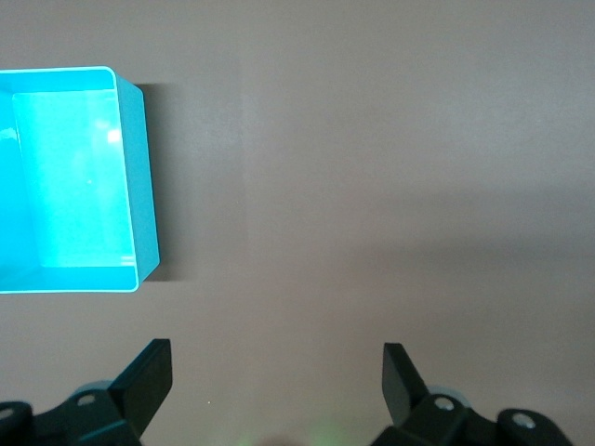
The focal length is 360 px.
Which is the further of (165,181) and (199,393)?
(199,393)

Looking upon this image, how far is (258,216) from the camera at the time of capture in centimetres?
61.3

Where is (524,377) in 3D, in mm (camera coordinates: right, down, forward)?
(410, 276, 652)

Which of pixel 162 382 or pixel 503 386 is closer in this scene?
pixel 162 382

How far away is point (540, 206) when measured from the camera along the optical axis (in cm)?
59.4

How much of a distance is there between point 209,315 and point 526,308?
56.2 centimetres

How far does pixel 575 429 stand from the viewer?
66.9 centimetres

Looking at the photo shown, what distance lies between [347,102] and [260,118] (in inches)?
5.54

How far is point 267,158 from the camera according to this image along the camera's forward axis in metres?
0.594

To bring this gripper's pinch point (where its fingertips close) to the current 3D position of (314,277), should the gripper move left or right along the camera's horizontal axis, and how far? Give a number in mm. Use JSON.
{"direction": "right", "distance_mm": 35}

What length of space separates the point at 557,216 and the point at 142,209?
67.7cm

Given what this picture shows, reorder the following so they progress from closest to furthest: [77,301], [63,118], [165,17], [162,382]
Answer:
[162,382], [165,17], [63,118], [77,301]

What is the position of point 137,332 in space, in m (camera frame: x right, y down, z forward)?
(-0.301, 0.194, 0.661)

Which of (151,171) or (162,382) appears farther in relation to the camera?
(151,171)

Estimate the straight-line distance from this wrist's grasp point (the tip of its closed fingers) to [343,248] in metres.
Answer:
0.462

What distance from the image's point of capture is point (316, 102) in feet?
1.885

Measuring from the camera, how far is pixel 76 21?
56.4 centimetres

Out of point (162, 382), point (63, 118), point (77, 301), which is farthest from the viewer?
point (77, 301)

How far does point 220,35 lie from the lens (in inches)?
22.05

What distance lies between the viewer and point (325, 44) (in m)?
0.557

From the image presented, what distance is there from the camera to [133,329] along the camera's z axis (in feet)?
2.166

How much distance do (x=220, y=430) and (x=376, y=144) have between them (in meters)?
0.608

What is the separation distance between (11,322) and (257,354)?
1.521ft

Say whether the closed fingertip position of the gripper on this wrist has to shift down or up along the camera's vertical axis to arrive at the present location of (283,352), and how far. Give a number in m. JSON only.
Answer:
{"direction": "down", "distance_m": 0.168}

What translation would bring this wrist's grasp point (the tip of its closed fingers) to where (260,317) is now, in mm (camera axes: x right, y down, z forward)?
(-61, 100, 483)

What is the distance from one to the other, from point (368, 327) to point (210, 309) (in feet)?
0.936

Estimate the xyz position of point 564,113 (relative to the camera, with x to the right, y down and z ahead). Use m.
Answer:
(0.418, -0.179, 0.565)
